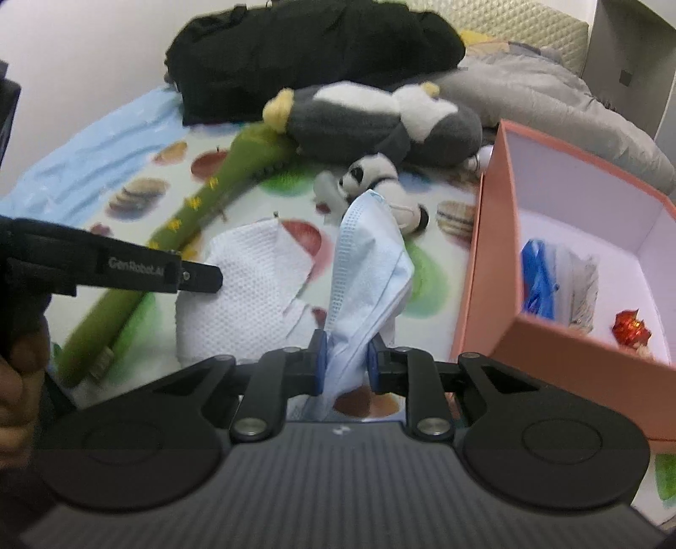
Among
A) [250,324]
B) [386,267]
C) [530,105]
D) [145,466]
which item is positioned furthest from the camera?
[530,105]

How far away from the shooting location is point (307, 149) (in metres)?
0.402

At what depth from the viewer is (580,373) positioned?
4.74 inches

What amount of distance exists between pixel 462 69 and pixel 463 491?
0.710 m

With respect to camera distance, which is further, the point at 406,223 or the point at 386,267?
the point at 406,223

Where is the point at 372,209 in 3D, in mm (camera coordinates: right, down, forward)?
(15, -28, 165)

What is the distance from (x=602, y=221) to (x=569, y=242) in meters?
0.082

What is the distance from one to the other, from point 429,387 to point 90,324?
270mm

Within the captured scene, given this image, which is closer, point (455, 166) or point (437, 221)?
point (437, 221)

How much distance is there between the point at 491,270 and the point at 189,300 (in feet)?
0.674

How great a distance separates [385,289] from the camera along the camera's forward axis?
0.144 meters

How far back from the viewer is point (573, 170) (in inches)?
13.09

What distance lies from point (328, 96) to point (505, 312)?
37.1cm

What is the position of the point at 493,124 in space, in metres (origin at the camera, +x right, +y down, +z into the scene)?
(0.325, -0.298, 0.579)

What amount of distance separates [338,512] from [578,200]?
479 mm

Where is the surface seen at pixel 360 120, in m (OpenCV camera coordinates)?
(0.021, -0.181, 0.376)

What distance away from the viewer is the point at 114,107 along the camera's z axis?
1058mm

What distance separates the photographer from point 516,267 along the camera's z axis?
0.141 m

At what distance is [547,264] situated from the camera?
230 millimetres

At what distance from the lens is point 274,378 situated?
78 mm

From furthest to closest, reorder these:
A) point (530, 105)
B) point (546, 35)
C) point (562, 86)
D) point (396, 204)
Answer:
point (546, 35) → point (562, 86) → point (530, 105) → point (396, 204)

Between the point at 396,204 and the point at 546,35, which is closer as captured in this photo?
the point at 396,204

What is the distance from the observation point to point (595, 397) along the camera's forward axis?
0.126 m
